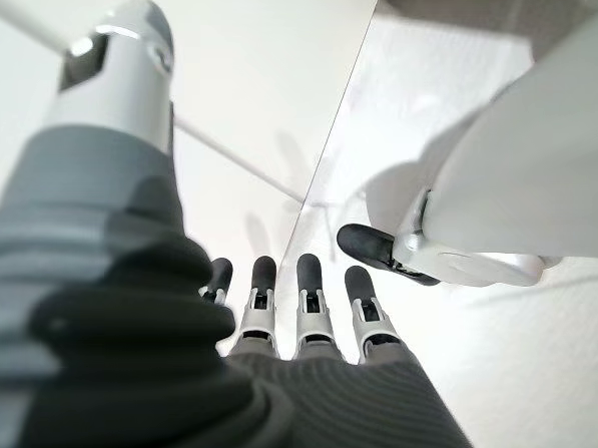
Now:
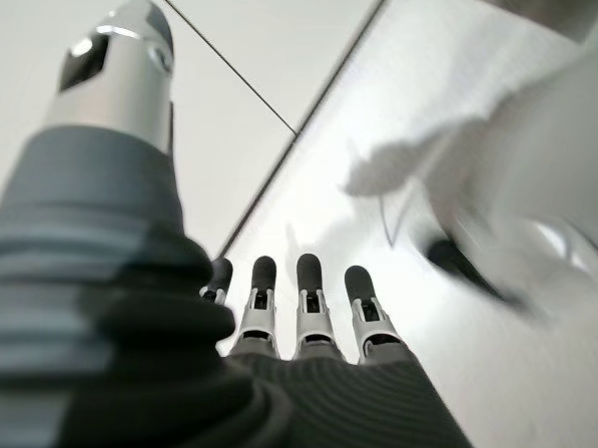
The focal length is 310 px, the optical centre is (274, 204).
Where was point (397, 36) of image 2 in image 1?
[375, 67]
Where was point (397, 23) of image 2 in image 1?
[371, 55]
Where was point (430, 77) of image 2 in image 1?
[423, 102]
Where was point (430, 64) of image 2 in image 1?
[419, 89]
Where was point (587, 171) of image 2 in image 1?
out of view
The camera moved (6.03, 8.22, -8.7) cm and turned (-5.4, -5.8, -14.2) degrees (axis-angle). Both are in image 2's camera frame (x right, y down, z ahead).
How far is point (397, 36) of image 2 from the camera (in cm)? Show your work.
In image 1: (375, 67)
Lens distortion: small
Without the rotation = (375, 67) rotated by (5.4, 5.8, 14.2) degrees = (454, 60)
Parallax in x = 454 − 397 = 57 px
Pixels from centre = 454 − 274 = 180 px
Depth = (focal length × move right − pixels from centre × move ahead) / parallax = (310 × 6.03 − 180 × (-8.7)) / 57 = (1869.3 − (-1566)) / 57 = 3435.3 / 57 = 60.3 cm
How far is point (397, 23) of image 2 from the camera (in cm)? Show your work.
In image 1: (371, 55)
Lens distortion: small
Without the rotation = (371, 55) rotated by (5.4, 5.8, 14.2) degrees = (454, 46)
Parallax in x = 454 − 397 = 57 px
Pixels from centre = 454 − 274 = 180 px
Depth = (focal length × move right − pixels from centre × move ahead) / parallax = (310 × 6.03 − 180 × (-8.7)) / 57 = (1869.3 − (-1566)) / 57 = 3435.3 / 57 = 60.3 cm
